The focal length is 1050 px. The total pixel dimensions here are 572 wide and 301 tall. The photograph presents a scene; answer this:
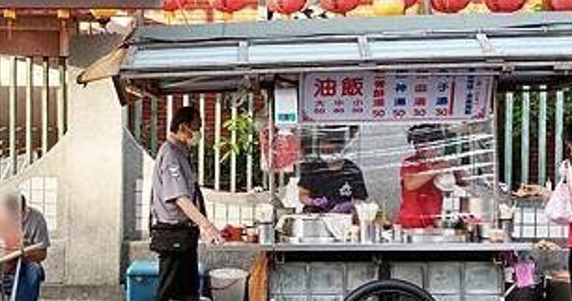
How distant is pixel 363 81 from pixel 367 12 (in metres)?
5.73

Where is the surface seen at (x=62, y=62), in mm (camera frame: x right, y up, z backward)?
(-2171, 854, -10118)

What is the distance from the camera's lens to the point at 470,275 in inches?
276

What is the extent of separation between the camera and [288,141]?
724 centimetres

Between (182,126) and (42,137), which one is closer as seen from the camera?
(182,126)

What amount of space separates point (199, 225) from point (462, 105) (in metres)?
2.00

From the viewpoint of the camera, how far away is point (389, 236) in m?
7.04

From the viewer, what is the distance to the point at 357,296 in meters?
6.86

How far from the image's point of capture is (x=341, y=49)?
6.81 metres

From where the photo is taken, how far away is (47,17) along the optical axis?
10210mm

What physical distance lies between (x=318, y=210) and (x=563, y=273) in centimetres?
317

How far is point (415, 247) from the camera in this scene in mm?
6804

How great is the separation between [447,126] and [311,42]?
1098 millimetres

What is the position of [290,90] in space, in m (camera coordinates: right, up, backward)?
(0.03, 0.40, -7.12)

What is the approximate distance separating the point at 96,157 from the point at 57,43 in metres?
1.48

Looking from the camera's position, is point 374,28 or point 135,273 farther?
point 135,273

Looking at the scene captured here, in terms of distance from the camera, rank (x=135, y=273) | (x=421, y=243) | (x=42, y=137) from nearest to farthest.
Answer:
(x=421, y=243) < (x=135, y=273) < (x=42, y=137)

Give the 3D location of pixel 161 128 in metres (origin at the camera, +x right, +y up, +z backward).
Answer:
(-1.22, 0.22, -10.28)

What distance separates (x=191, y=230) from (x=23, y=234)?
127cm

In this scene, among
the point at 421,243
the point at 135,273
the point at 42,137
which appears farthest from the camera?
the point at 42,137

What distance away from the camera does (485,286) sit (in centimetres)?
703

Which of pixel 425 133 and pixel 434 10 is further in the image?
pixel 434 10

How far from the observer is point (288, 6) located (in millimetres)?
9659
